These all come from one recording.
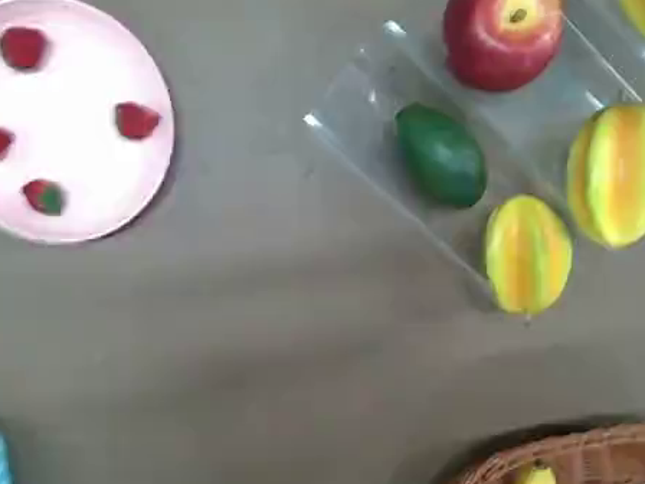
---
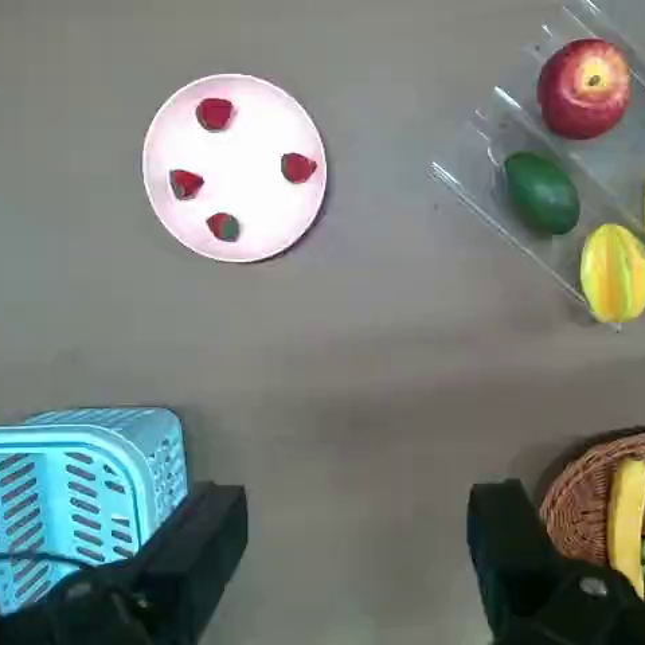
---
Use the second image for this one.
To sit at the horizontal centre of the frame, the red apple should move left.
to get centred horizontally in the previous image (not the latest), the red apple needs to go left.
